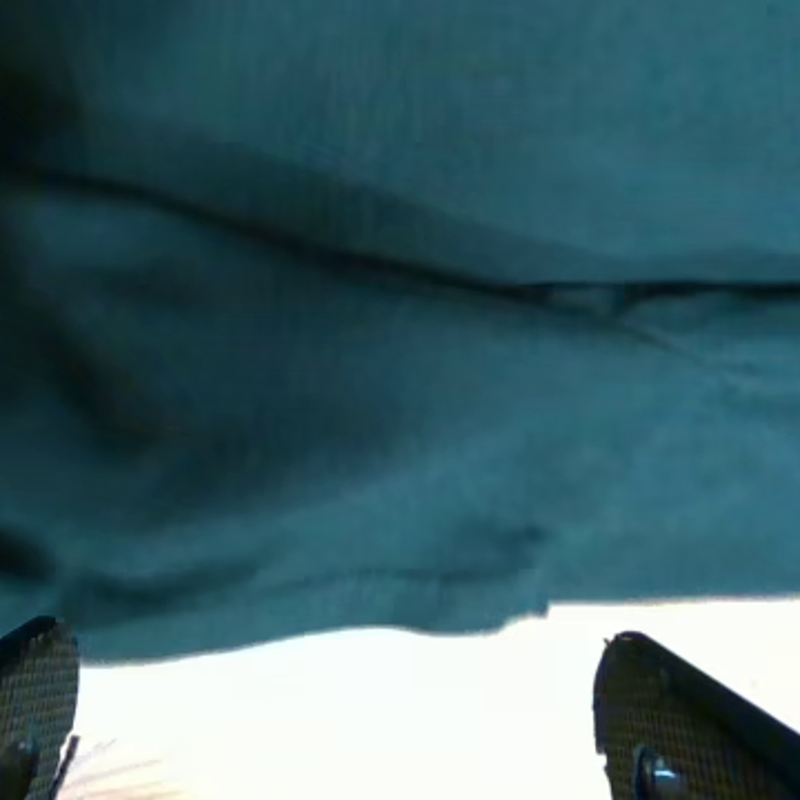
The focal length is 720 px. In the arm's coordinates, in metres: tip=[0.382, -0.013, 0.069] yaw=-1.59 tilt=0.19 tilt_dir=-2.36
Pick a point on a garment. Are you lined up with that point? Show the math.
Garment: at (210, 325)
Spot straight below the gripper: (292, 363)
Error right in the picture ≈ -0.017 m
Error up in the picture ≈ 0.010 m
Picture right, in the arm's axes = (cos(yaw), sin(yaw)) = (cos(-1.59), sin(-1.59)) = (-0.019, -1.000)
Picture up, in the arm's axes = (-sin(yaw), cos(yaw)) = (1.000, -0.019)
Move = error right × picture right + error up × picture up = -0.017 × (-0.019, -1.000) + 0.010 × (1.000, -0.019) = (0.010, 0.017) m
Target = tip + move = (0.382, -0.013) + (0.010, 0.017) = (0.392, 0.004) m
Length of the move = √(0.010² + 0.017²) = 0.01972 m
Lined up (within 0.02 m)? 0.01972 < 0.02, so yes
